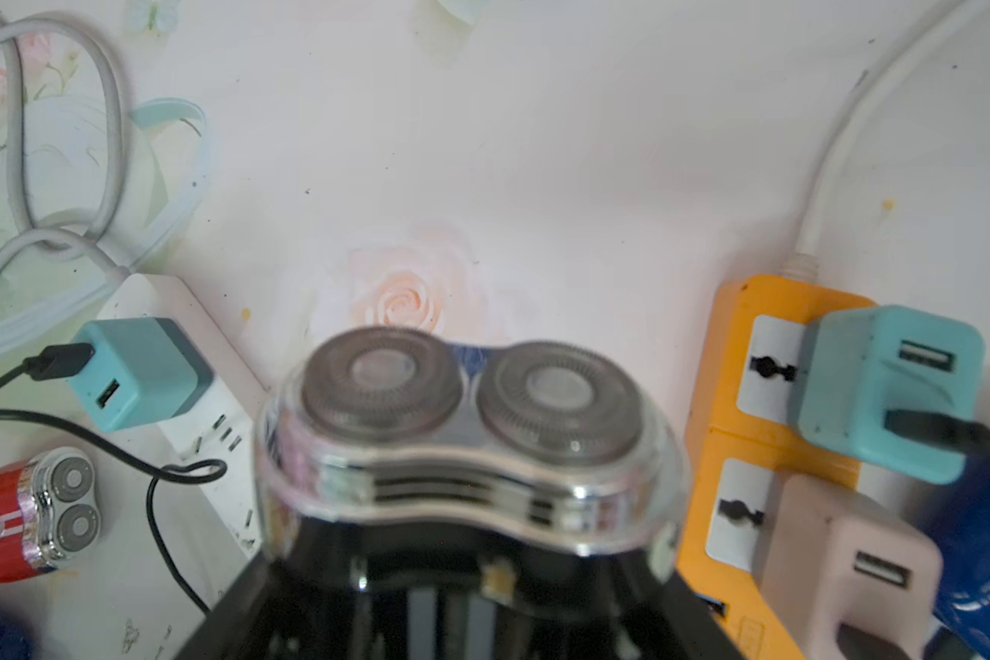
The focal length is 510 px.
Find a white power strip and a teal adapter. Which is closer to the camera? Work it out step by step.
White power strip: at (209, 431), depth ~ 24.4 cm
Teal adapter: at (885, 358), depth ~ 13.7 cm
Compare the depths: 13.7 < 24.4
Answer: teal adapter
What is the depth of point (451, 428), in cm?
6.2
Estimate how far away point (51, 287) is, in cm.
30.9
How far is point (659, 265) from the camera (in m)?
0.227
